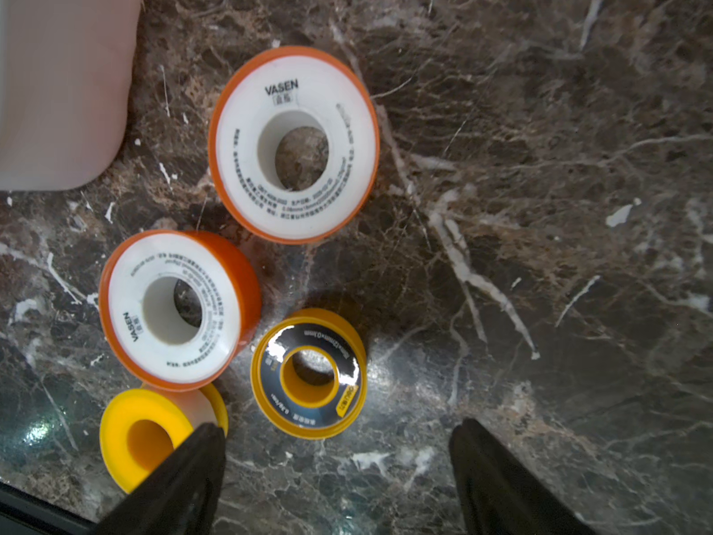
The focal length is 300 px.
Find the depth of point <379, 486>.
It's roughly 0.165 m from the lens.
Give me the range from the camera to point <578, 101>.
0.134 m or so.
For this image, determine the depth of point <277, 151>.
0.145 m or so.
